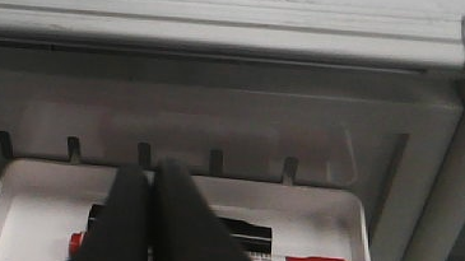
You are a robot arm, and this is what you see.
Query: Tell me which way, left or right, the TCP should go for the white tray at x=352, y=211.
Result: right
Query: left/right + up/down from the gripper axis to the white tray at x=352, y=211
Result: 0.114 meters to the right / 0.142 meters down
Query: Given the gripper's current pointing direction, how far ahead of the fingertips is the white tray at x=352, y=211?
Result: about 0.194 meters
